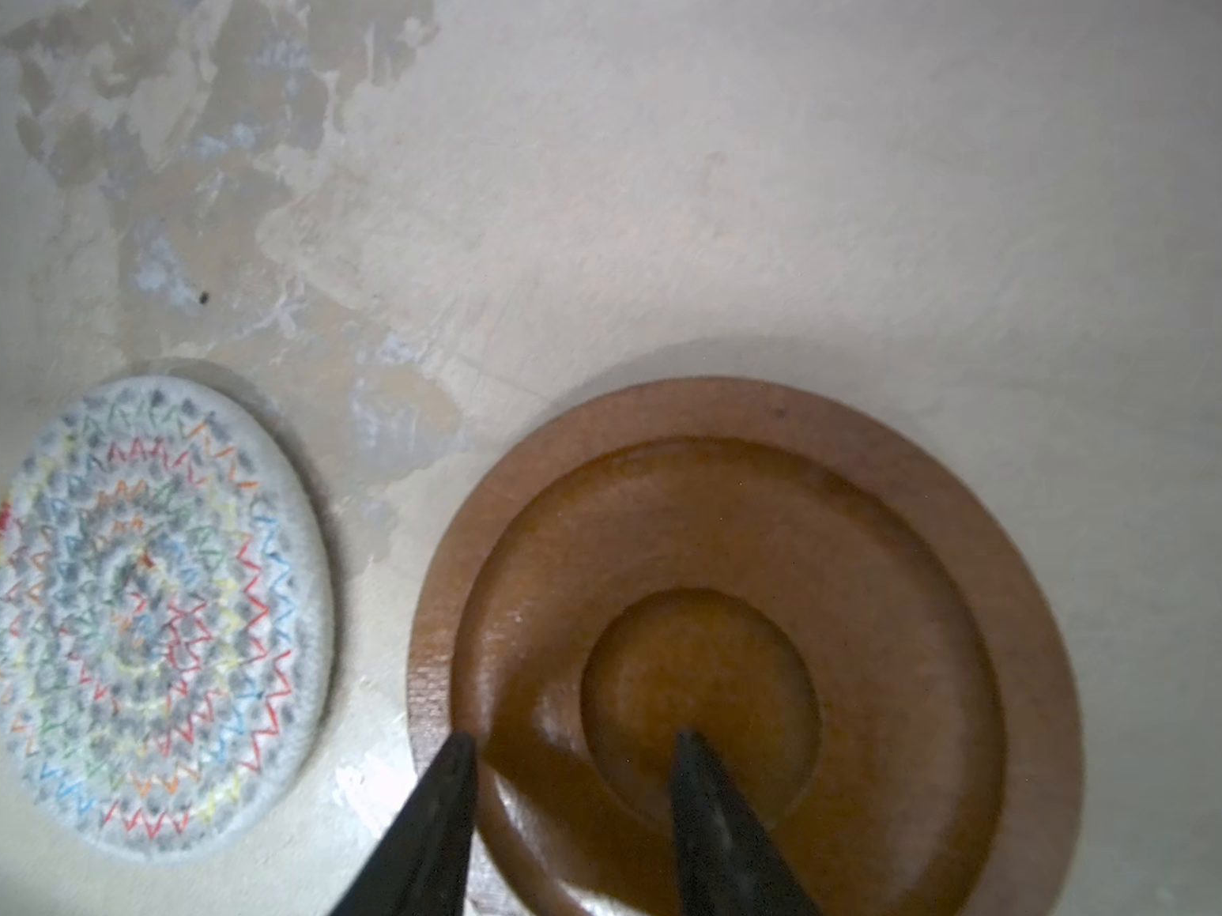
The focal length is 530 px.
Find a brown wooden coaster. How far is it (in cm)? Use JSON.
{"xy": [717, 560], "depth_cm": 9.2}
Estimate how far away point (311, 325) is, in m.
0.125
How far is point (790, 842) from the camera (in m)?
0.089
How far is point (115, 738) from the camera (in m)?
0.129
